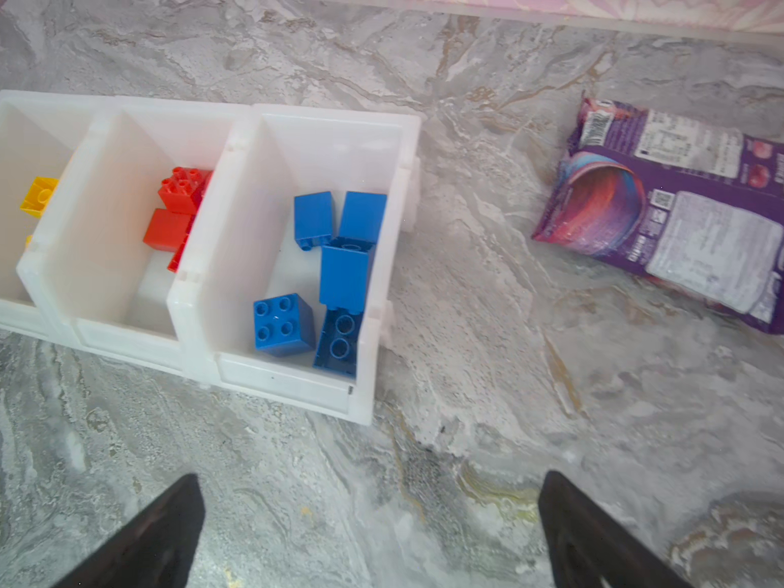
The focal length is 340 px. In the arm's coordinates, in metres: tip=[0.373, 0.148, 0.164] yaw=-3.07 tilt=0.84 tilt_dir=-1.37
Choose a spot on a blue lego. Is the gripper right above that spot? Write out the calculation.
Blue lego: pixel (312, 206)
Where the gripper would land: (397, 458)
Error right in the image ≈ -0.060 m
Error up in the image ≈ 0.177 m
Image right, in the arm's axes = (cos(yaw), sin(yaw)) = (cos(-3.07), sin(-3.07)) = (-0.997, -0.072)
Image up, in the arm's axes = (-sin(yaw), cos(yaw)) = (0.072, -0.997)
Move = error right · image right + error up · image up = -0.060 · (-0.997, -0.072) + 0.177 · (0.072, -0.997) = (0.073, -0.172) m
Target = tip + move = (0.373, 0.148) + (0.073, -0.172) = (0.446, -0.024) m
Length of the move = √(0.073² + (-0.172)²) = 0.187 m
Lined up (within 0.02 m)? 0.187 ≥ 0.02, so no
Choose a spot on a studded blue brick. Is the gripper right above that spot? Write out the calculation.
Studded blue brick: pixel (282, 314)
Where the gripper would land: (397, 458)
Error right in the image ≈ -0.071 m
Error up in the image ≈ 0.086 m
Image right, in the arm's axes = (cos(yaw), sin(yaw)) = (cos(-3.07), sin(-3.07)) = (-0.997, -0.072)
Image up, in the arm's axes = (-sin(yaw), cos(yaw)) = (0.072, -0.997)
Move = error right · image right + error up · image up = -0.071 · (-0.997, -0.072) + 0.086 · (0.072, -0.997) = (0.077, -0.081) m
Target = tip + move = (0.373, 0.148) + (0.077, -0.081) = (0.450, 0.067) m
Length of the move = √(0.077² + (-0.081)²) = 0.112 m
Lined up (within 0.02 m)? 0.112 ≥ 0.02, so no
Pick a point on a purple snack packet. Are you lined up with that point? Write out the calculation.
Purple snack packet: pixel (709, 208)
Where the gripper would land: (397, 458)
Error right in the image ≈ 0.210 m
Error up in the image ≈ 0.139 m
Image right, in the arm's axes = (cos(yaw), sin(yaw)) = (cos(-3.07), sin(-3.07)) = (-0.997, -0.072)
Image up, in the arm's axes = (-sin(yaw), cos(yaw)) = (0.072, -0.997)
Move = error right · image right + error up · image up = 0.210 · (-0.997, -0.072) + 0.139 · (0.072, -0.997) = (-0.199, -0.154) m
Target = tip + move = (0.373, 0.148) + (-0.199, -0.154) = (0.174, -0.006) m
Length of the move = √((-0.199)² + (-0.154)²) = 0.252 m
Lined up (within 0.02 m)? 0.252 ≥ 0.02, so no
